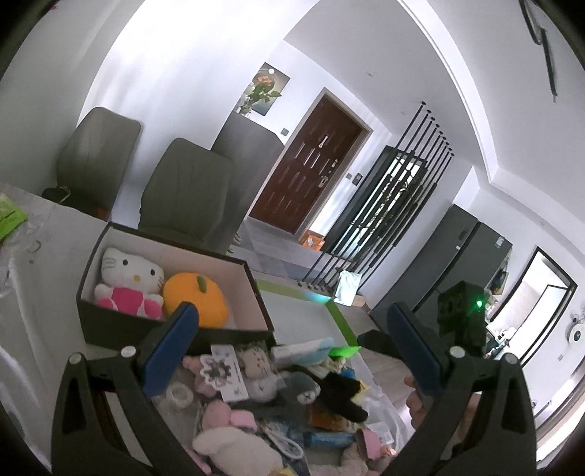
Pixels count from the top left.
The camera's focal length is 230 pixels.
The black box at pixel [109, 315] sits 20 cm from the camera.
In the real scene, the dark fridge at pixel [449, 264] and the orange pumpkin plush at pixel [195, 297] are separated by 243 cm, point to point.
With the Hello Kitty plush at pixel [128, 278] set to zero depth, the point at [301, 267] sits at 245 cm.
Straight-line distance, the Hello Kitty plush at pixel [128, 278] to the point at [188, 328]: 31 cm.
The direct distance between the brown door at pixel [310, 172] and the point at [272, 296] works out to 285 cm.
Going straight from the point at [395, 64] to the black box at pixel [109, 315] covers 226 cm.
